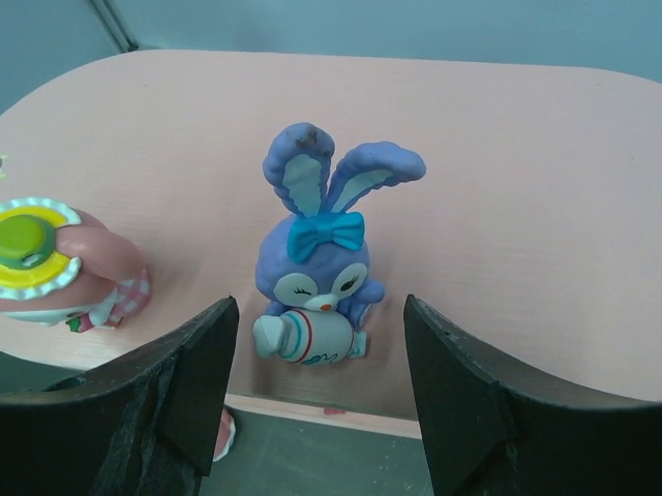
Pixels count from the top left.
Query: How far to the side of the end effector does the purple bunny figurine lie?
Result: Left by 1 mm.
